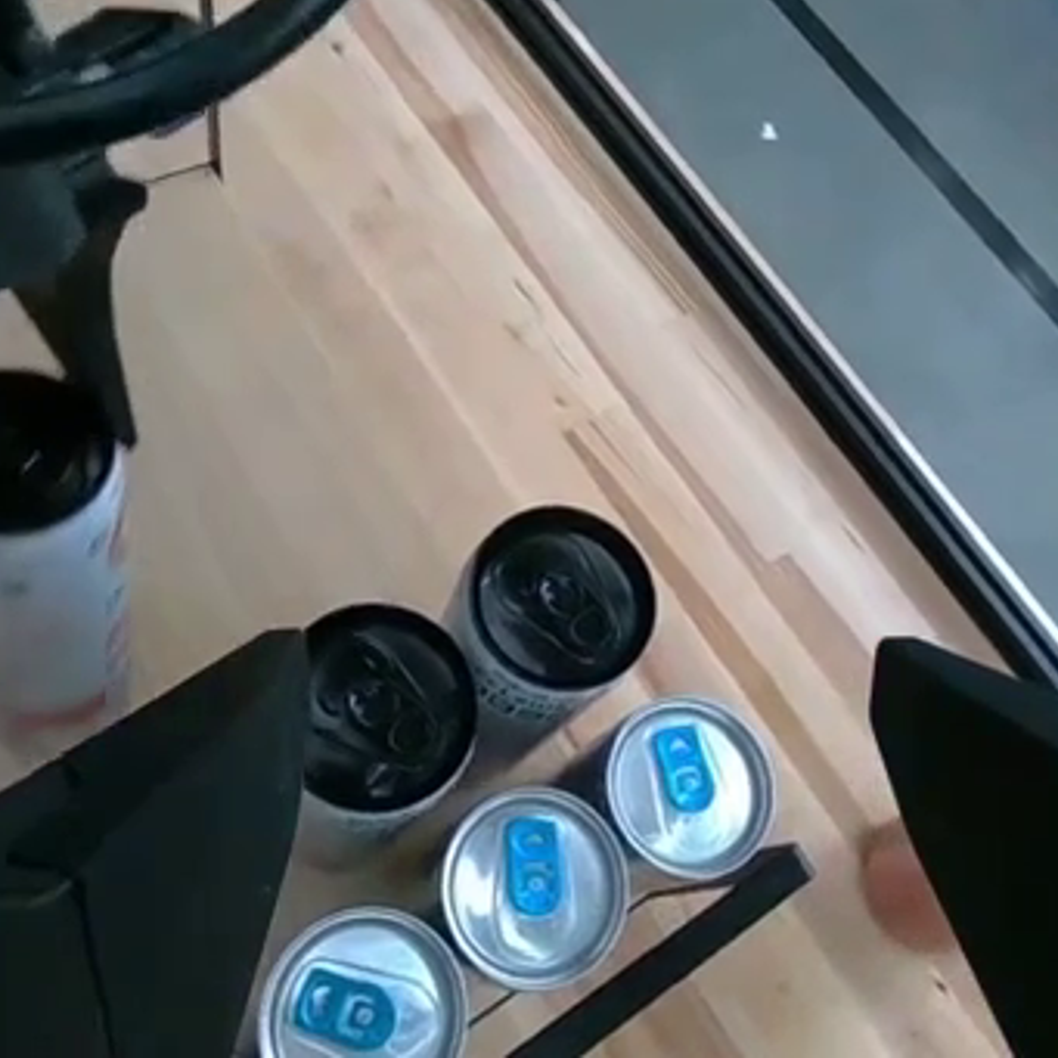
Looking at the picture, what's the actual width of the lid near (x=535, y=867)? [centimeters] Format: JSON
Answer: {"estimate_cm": 5}
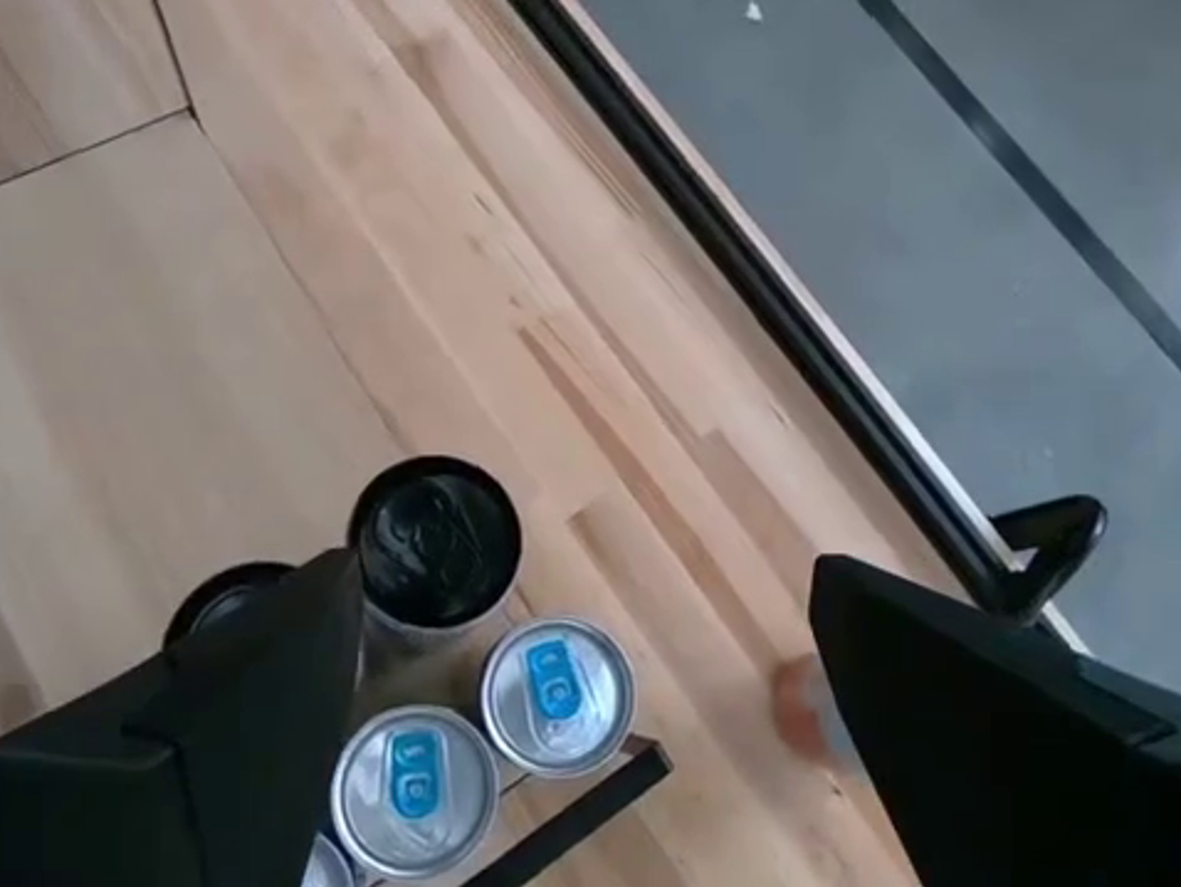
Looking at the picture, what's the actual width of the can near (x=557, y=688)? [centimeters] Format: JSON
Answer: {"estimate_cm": 5}
